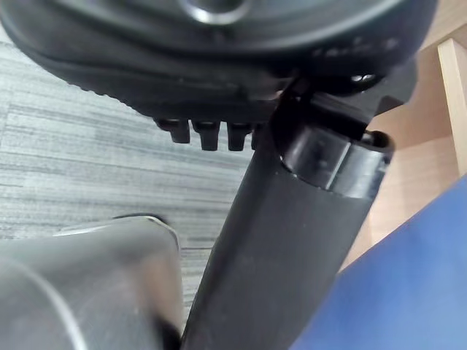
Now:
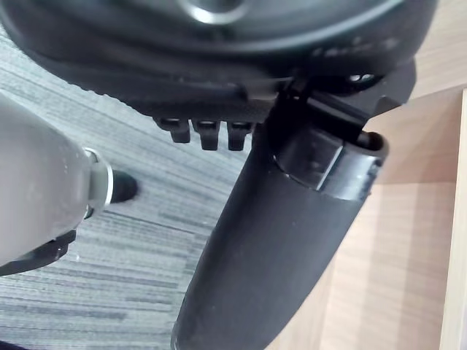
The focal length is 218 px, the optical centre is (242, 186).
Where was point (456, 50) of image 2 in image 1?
hidden
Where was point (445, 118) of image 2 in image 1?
[430, 77]
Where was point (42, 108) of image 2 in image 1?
[68, 176]
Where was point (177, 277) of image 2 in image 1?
hidden
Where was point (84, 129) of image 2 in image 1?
[106, 183]
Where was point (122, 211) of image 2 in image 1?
hidden
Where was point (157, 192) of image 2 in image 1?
[182, 219]
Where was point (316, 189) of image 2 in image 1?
moved
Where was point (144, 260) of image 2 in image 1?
[187, 283]
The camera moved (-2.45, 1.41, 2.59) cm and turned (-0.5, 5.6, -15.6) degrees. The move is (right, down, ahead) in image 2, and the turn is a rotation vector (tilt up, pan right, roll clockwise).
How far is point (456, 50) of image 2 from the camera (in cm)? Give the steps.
In image 1: hidden, so can't triangulate
Estimated depth ≈ 26.3 cm
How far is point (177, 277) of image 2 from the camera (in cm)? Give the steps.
In image 1: hidden, so can't triangulate
Estimated depth ≈ 53.1 cm
